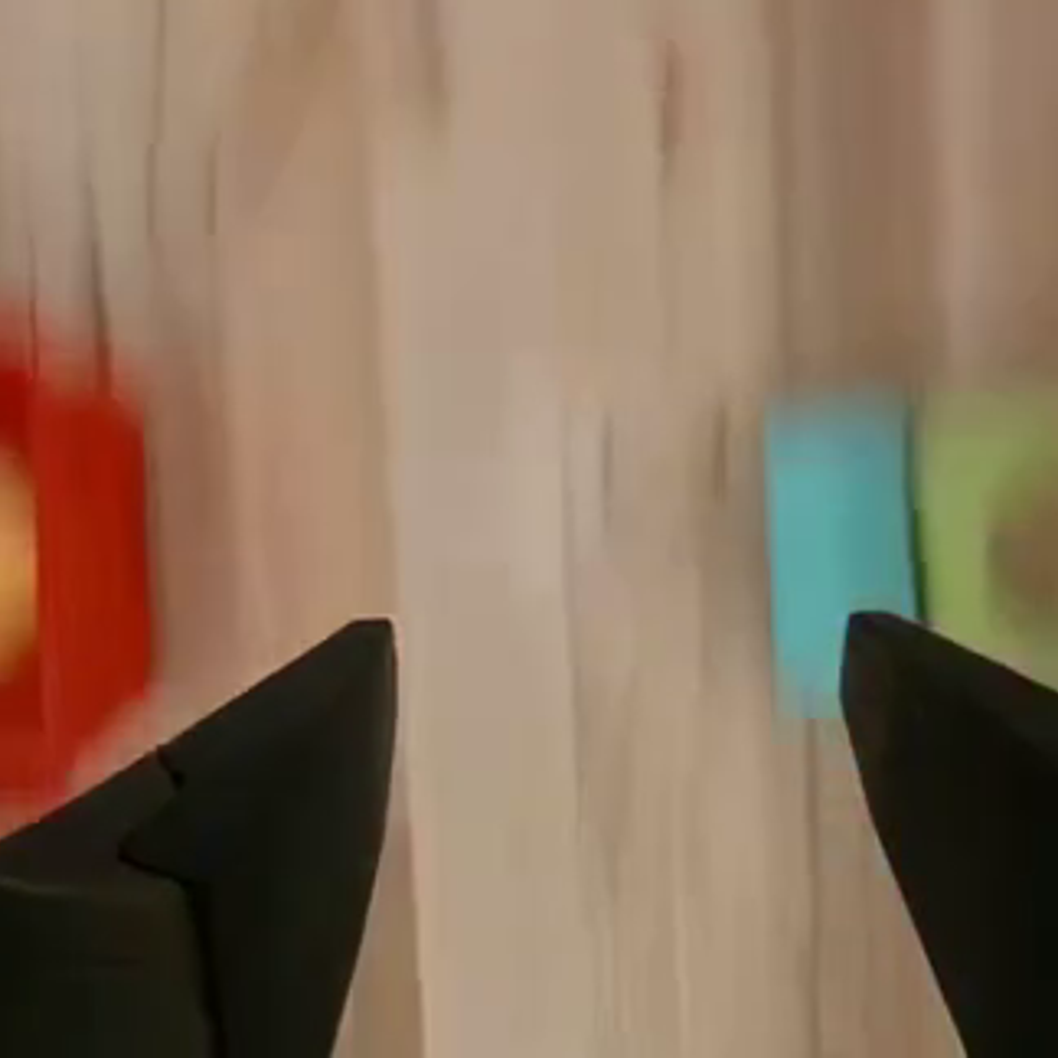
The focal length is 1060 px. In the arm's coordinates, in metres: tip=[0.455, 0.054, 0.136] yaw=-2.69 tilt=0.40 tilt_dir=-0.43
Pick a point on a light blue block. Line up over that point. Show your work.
Light blue block: pixel (837, 546)
Going straight down, the gripper lands at: (725, 542)
Offset right in the picture: about 0.024 m
Offset up in the picture: about 0.002 m
Picture right, in the arm's axes = (cos(yaw), sin(yaw)) = (cos(-2.69), sin(-2.69)) = (-0.900, -0.436)
Picture up, in the arm's axes = (-sin(yaw), cos(yaw)) = (0.436, -0.900)
Move = offset right * picture right + offset up * picture up = 0.024 * (-0.900, -0.436) + 0.002 * (0.436, -0.900) = (-0.021, -0.012) m
New position = tip + move = (0.455, 0.054) + (-0.021, -0.012) = (0.434, 0.042) m
Length of the move = sqrt((-0.021)^2 + (-0.012)^2) = 0.024 m
Already lined up (within 0.02 m)? 0.024 >= 0.02, so no
